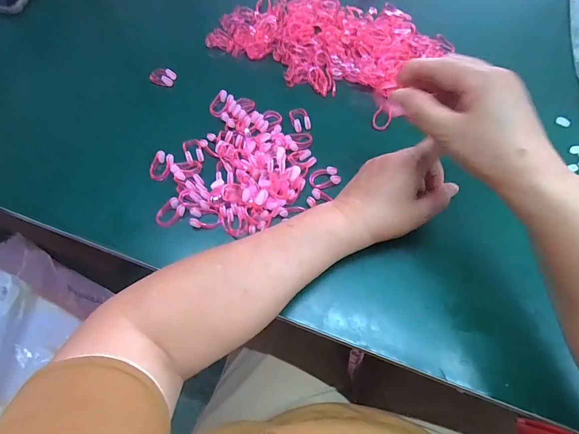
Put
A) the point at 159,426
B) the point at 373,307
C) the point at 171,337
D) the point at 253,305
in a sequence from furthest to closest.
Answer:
1. the point at 373,307
2. the point at 253,305
3. the point at 171,337
4. the point at 159,426

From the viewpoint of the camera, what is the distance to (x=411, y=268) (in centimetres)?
38.3

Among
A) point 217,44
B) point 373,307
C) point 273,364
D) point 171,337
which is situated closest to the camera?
point 171,337

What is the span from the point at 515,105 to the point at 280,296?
0.236 metres

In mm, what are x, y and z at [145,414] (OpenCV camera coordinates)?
(-96, 132, 240)

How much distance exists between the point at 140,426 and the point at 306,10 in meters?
0.557

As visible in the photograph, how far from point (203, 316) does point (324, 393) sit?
0.253 metres

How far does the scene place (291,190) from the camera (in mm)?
410

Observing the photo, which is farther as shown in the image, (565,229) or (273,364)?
(273,364)

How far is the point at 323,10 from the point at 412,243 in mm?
387

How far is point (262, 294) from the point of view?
31.6 cm

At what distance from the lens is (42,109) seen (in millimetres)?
814

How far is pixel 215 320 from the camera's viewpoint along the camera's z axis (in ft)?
0.998

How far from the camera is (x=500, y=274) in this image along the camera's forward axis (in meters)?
0.382

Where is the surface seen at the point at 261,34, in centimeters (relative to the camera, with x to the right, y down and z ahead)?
(-4.1, -26.5, 52.4)

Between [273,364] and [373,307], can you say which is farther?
[273,364]

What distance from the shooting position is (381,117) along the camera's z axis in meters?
0.467

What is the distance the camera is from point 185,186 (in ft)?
1.372

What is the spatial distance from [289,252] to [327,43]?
0.339 metres

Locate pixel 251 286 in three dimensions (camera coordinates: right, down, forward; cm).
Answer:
(-3.3, 6.0, 31.4)

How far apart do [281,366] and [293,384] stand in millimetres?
27

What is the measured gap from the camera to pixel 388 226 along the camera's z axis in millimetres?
356
